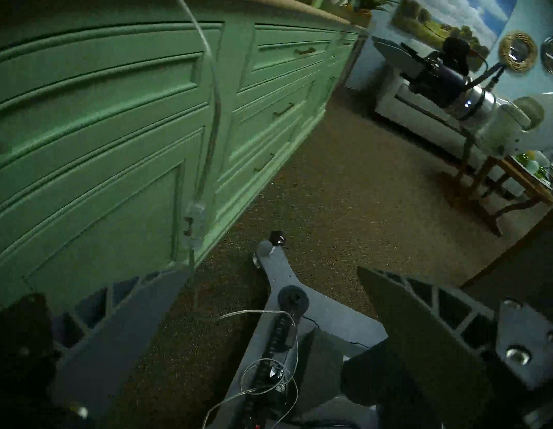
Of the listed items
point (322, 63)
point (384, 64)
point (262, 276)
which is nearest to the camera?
point (262, 276)

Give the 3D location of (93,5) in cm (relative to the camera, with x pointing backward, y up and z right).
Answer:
(-15.5, 16.9, -15.0)

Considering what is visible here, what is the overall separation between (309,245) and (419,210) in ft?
3.13

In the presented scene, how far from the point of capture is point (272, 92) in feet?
2.28

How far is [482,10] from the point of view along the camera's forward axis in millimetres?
2063

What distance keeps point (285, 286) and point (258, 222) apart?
14.02 inches

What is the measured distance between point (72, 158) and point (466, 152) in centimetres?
260.1

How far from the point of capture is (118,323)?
6.8 centimetres

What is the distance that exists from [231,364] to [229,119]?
654mm

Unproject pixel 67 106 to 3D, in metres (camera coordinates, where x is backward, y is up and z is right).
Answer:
(-0.195, 0.098, -0.193)

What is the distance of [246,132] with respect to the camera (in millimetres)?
688

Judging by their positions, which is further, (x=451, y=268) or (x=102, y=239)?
(x=451, y=268)

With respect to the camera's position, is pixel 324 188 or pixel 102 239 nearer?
pixel 102 239

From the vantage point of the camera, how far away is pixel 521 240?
3.143 ft

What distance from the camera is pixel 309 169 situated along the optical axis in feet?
4.98

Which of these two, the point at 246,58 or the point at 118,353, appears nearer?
the point at 118,353

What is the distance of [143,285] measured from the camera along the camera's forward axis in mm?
81

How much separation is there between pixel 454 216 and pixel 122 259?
2039mm

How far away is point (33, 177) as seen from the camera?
7.63 inches

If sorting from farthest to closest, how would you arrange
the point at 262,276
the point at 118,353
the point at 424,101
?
the point at 424,101, the point at 262,276, the point at 118,353

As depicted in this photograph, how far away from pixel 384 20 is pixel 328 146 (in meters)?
2.10

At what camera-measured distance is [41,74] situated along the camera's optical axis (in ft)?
0.50

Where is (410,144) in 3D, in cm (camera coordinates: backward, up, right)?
(-247.0, 70.8, 138.2)
